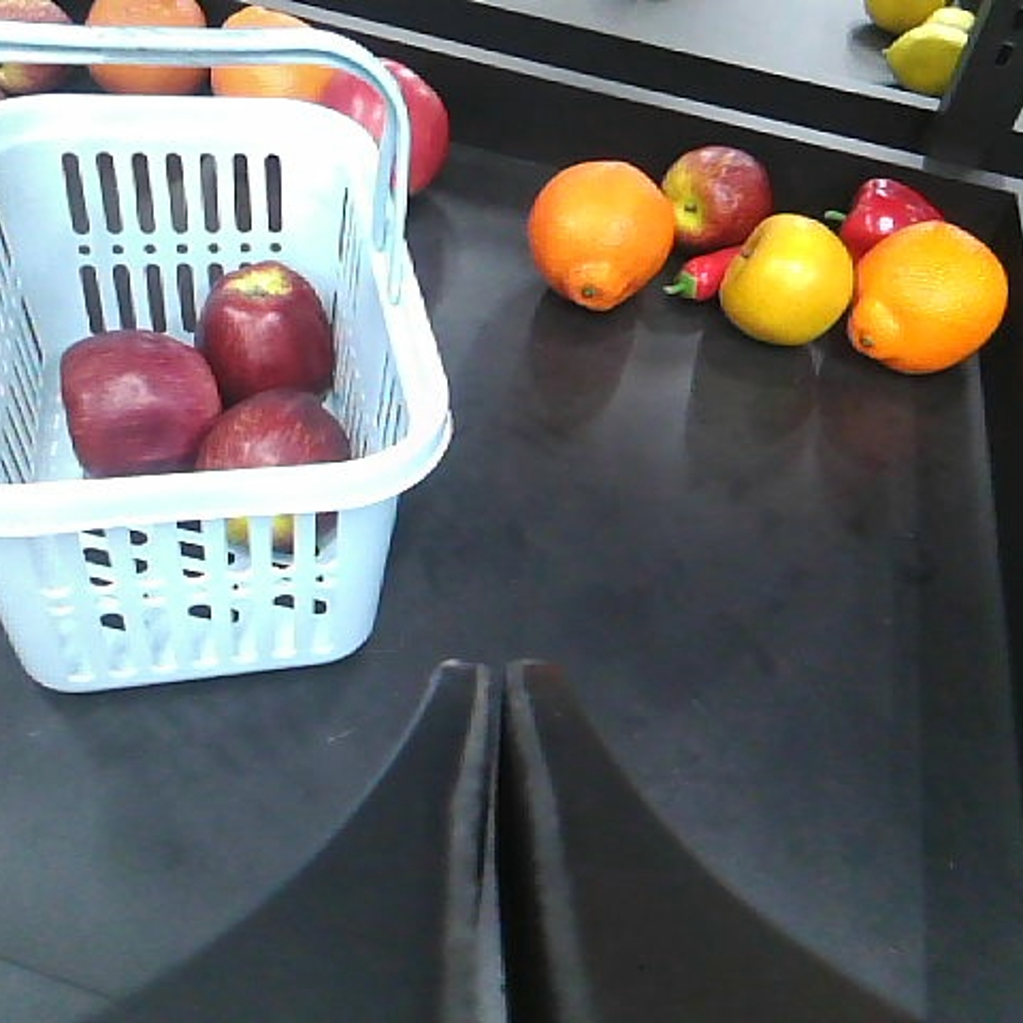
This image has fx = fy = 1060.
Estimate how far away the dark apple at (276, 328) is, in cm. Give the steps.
Real span: about 6.8 cm
Edges: (196, 339), (329, 322)
Span in pixels = sqrt((329 - 196)^2 + (339 - 322)^2) = 134 px
Distance = focal length * real span / span in pixels = 1060 * 6.8 / 134 = 53.8 cm
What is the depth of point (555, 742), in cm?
9.7
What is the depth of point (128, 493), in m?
0.346
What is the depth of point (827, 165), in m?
0.759
